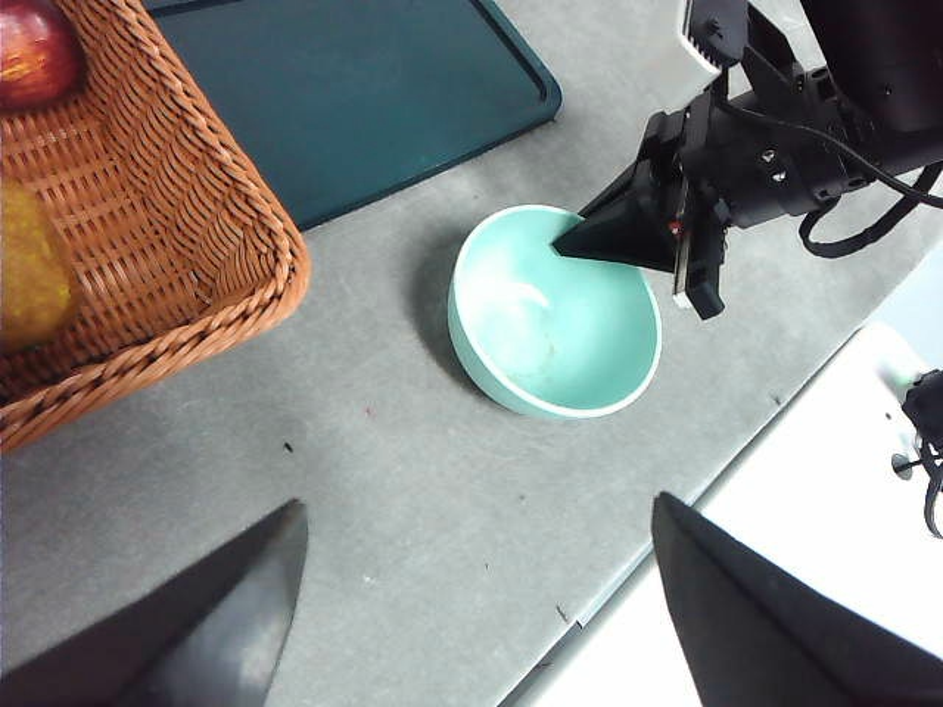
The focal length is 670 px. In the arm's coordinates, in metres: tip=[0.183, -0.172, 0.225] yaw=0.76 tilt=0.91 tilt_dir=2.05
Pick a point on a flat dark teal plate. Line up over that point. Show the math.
Flat dark teal plate: pixel (370, 89)
Going straight down, the gripper lands at: (330, 638)
Error right in the picture ≈ -0.011 m (measured in the arm's xy plane; from this camera angle, the point appears right of the landing spot)
Error up in the picture ≈ 0.315 m
Picture right, in the arm's axes = (cos(yaw), sin(yaw)) = (cos(0.76), sin(0.76)) = (0.725, 0.689)
Picture up, in the arm's axes = (-sin(yaw), cos(yaw)) = (-0.689, 0.725)
Move = error right * picture right + error up * picture up = -0.011 * (0.725, 0.689) + 0.315 * (-0.689, 0.725) = (-0.225, 0.221) m
New position = tip + move = (0.183, -0.172) + (-0.225, 0.221) = (-0.042, 0.049) m
Length of the move = sqrt((-0.225)^2 + 0.221^2) = 0.315 m
Lined up already (within 0.02 m)? 0.315 >= 0.02, so no
